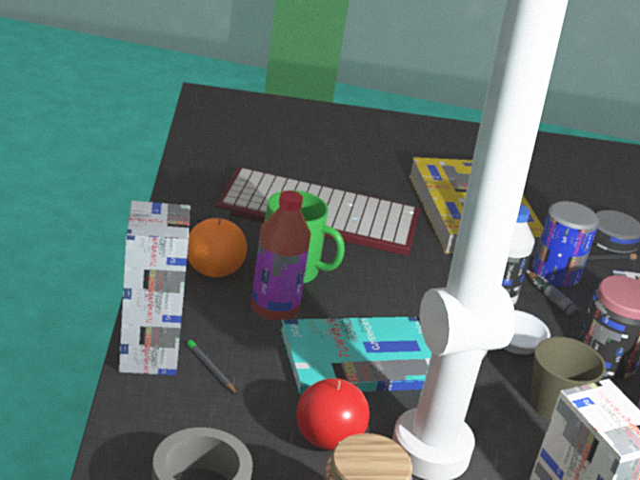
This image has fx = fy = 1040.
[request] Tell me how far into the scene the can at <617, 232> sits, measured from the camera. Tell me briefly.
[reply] Looks like 163 cm.
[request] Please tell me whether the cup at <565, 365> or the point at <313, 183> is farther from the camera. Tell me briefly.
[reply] The point at <313, 183>.
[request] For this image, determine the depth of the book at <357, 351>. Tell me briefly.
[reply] 132 cm, roughly.
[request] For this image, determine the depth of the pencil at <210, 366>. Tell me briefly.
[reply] Around 127 cm.
